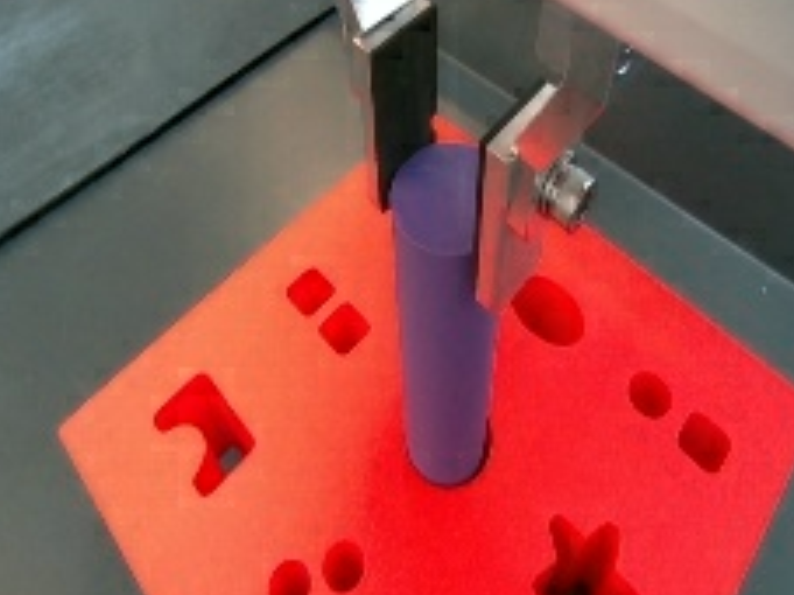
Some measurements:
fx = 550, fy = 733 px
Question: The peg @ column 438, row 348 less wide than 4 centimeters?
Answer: yes

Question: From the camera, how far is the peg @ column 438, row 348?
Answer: 0.159 meters

